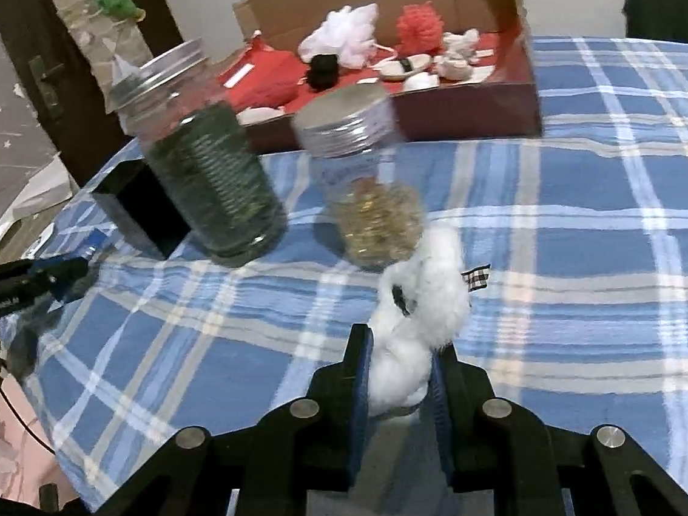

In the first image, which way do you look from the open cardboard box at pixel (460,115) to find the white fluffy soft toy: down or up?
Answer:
down
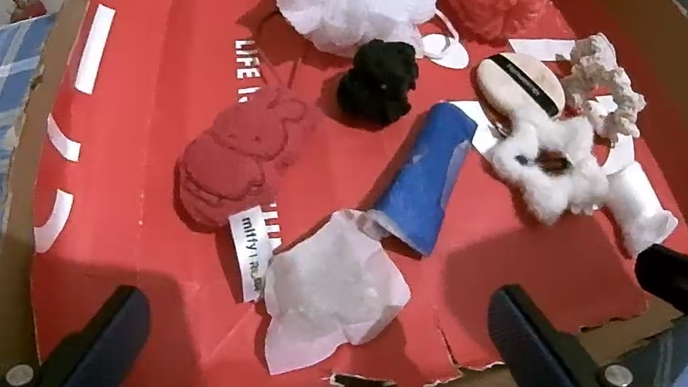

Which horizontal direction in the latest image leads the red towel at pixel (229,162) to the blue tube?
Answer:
right
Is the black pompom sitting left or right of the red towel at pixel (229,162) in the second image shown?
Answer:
right
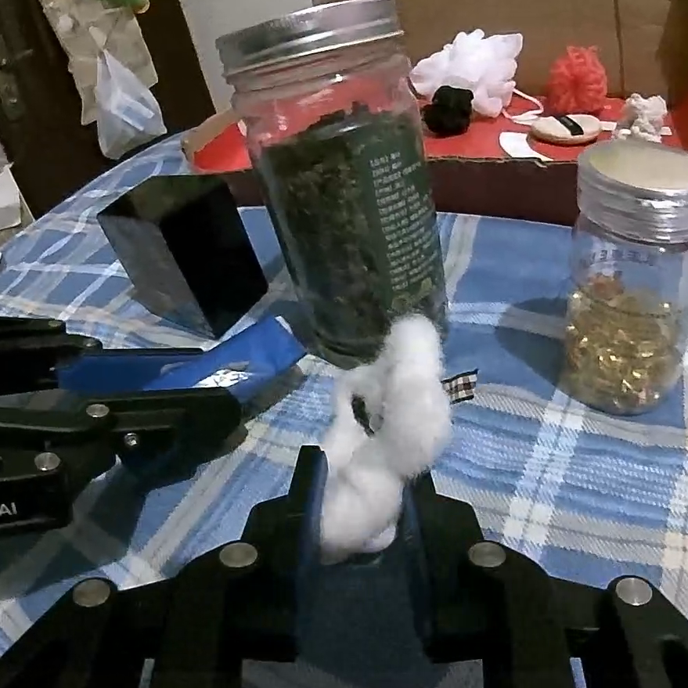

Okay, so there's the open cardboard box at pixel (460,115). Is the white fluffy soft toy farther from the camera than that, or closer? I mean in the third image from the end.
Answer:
closer
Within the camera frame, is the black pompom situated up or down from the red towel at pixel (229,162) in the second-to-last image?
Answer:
up
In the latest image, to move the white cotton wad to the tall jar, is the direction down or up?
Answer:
up
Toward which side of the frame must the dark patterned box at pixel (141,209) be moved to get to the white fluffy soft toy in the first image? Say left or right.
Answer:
right
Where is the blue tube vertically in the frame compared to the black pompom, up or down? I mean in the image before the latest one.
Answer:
down
